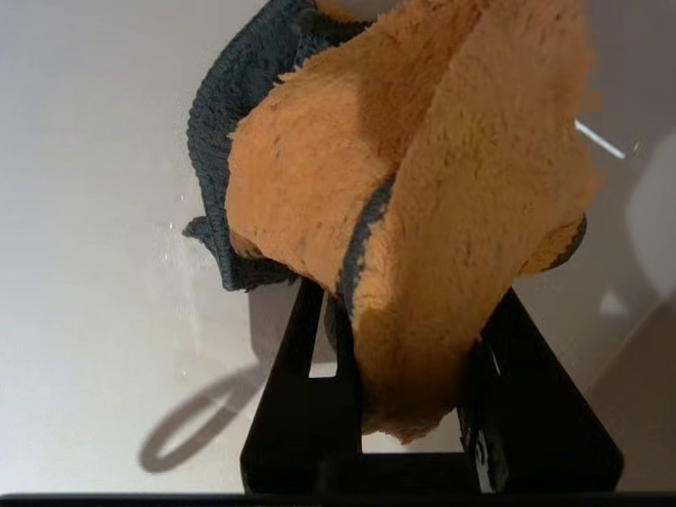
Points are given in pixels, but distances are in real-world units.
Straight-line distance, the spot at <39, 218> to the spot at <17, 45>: 46 mm.
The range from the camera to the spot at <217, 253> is 129 mm.
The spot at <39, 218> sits 136 mm from the camera.
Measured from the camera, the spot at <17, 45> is 123 mm away.
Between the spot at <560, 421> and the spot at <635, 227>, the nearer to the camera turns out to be the spot at <560, 421>.
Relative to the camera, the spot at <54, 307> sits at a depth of 144 mm.
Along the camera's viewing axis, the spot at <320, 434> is 73 mm out.
